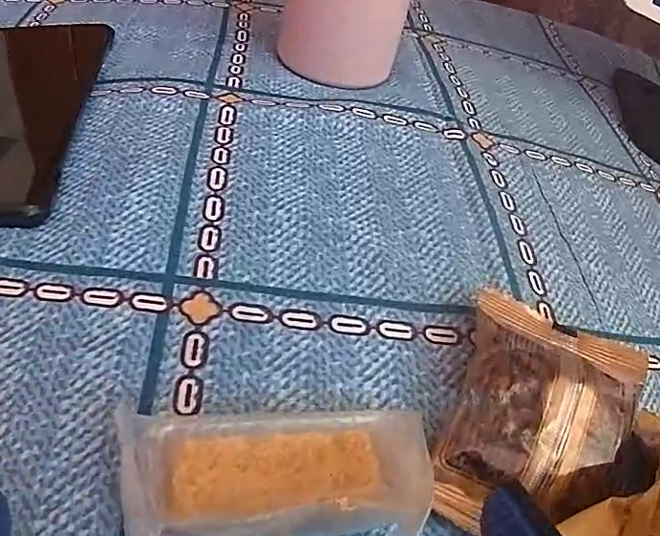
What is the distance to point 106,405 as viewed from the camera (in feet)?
0.487

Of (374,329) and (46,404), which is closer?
(46,404)

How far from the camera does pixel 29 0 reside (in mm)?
325

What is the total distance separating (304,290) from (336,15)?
0.155 m

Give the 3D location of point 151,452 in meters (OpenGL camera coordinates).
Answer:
(-0.041, -0.042, -0.126)

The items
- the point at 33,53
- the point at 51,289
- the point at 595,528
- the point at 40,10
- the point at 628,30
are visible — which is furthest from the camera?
the point at 628,30

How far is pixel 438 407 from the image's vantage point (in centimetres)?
17.2

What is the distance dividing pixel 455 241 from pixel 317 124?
86 mm

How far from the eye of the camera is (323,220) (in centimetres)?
21.7

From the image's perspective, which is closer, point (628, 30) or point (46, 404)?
point (46, 404)

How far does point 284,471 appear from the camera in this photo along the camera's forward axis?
131mm

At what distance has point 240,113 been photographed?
0.259m

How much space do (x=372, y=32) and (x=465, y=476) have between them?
219 mm

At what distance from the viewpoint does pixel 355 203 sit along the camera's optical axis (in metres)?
0.230

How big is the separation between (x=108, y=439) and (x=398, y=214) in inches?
5.49

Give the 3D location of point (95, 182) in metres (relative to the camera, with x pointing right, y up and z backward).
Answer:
(-0.088, 0.034, -0.210)

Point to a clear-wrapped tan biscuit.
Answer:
(271, 473)

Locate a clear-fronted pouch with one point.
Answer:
[539, 409]

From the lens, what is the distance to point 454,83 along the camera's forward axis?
1.078 feet
